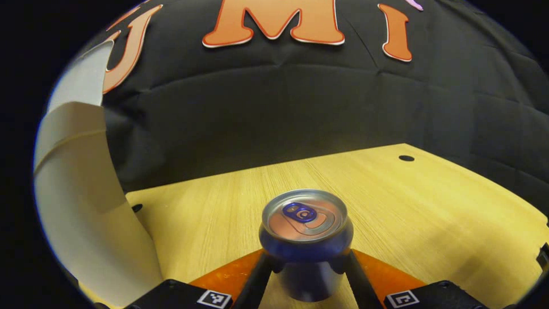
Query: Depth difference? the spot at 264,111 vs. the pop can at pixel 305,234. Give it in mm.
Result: 418
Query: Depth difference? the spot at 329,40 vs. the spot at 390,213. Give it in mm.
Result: 130
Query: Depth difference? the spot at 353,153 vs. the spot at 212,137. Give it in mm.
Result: 89
